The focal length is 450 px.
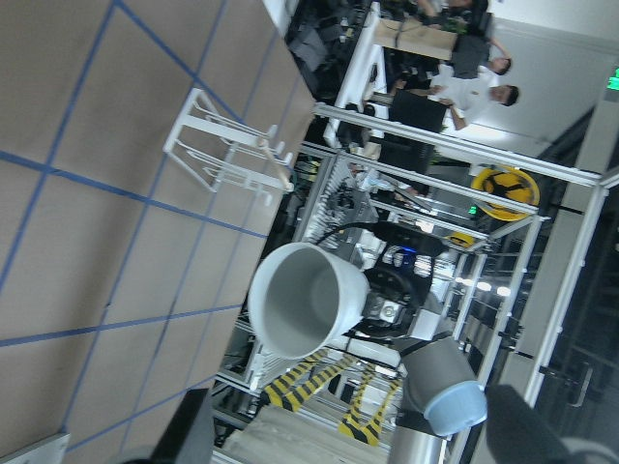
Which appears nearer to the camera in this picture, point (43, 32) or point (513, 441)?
point (513, 441)

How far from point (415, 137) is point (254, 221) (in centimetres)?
60.0

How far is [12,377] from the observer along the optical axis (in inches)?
24.76

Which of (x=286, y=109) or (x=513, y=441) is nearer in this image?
(x=513, y=441)

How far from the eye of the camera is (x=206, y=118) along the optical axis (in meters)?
0.93

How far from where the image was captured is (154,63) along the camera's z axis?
727 mm

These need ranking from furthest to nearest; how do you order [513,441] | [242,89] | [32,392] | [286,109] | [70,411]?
[286,109]
[242,89]
[70,411]
[32,392]
[513,441]

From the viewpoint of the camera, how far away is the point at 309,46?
1471 millimetres

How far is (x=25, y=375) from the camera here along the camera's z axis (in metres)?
0.65

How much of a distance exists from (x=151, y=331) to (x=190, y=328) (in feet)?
0.64

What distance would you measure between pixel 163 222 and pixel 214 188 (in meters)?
0.18

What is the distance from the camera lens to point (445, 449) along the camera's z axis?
2.065 feet

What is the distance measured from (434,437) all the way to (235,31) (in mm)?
832

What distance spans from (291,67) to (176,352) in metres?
0.83

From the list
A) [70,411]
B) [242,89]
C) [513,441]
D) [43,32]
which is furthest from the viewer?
[242,89]

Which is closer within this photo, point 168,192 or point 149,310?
point 168,192

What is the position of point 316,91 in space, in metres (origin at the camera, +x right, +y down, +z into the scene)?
(-0.002, -0.470, 1.519)

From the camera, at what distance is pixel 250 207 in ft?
4.28

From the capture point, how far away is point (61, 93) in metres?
0.57

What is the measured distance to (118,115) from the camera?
0.68 m

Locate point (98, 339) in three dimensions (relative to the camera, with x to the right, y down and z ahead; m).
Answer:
(-0.386, 0.191, 0.795)

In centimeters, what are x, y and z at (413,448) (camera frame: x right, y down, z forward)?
(13.1, 29.6, 61.6)

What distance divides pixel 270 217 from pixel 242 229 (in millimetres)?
207
